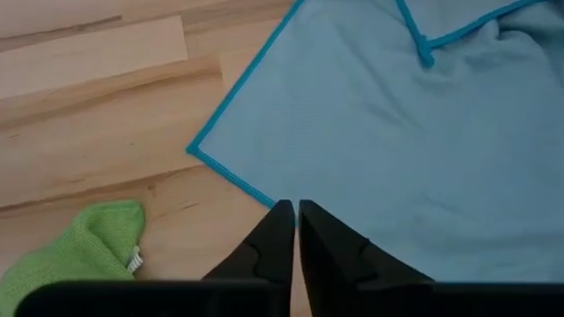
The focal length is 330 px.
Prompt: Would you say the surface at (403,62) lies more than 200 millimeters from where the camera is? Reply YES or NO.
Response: YES.

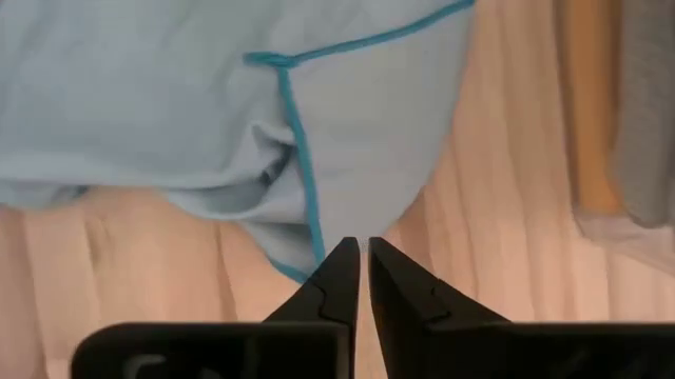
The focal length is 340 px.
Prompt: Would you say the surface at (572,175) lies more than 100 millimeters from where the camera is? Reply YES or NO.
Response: YES.

